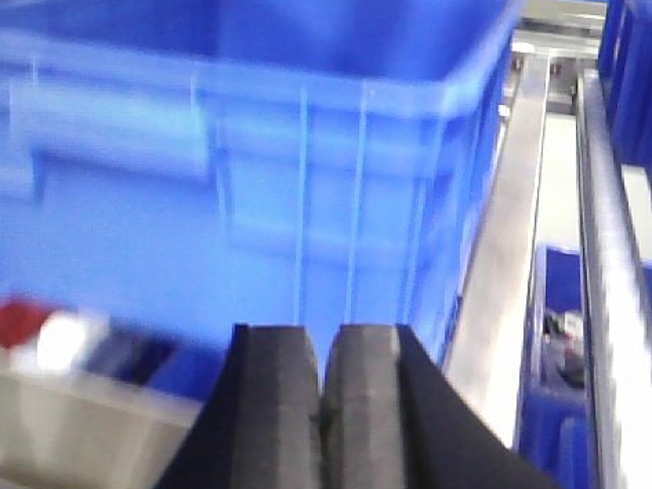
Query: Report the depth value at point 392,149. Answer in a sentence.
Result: The distance from the camera to point 392,149 comes out to 28.6cm.
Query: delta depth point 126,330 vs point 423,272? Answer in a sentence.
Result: The distance from the camera to point 126,330 exceeds that to point 423,272 by 9.0cm.
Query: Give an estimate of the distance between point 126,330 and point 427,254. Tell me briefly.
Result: Measured point to point, point 126,330 and point 427,254 are 20.2cm apart.
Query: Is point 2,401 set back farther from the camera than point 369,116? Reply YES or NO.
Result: YES
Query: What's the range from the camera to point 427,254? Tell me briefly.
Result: In camera coordinates, point 427,254 has a depth of 33.5cm.
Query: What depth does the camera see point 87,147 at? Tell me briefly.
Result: The z-distance from the camera to point 87,147 is 32.4cm.
